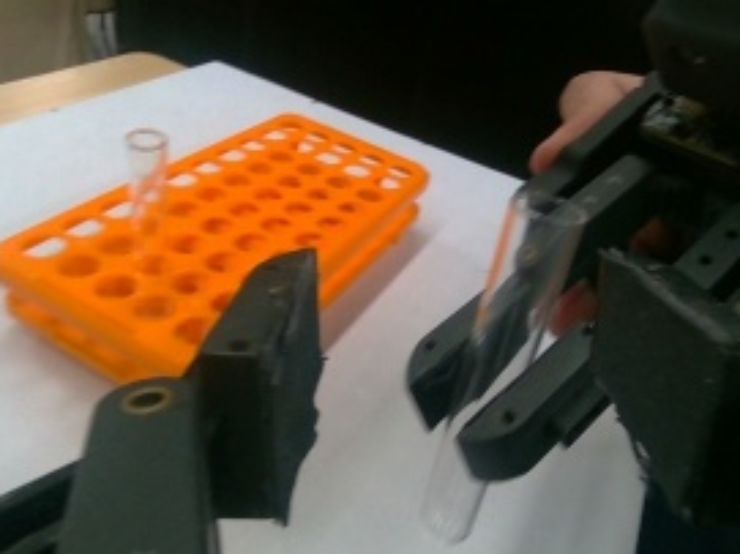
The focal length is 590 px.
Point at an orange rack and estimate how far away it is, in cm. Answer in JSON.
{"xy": [290, 186], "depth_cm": 36.8}
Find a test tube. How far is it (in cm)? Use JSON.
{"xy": [544, 219], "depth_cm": 11.1}
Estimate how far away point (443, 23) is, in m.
1.111
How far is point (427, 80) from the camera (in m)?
1.178
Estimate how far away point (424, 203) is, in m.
0.471
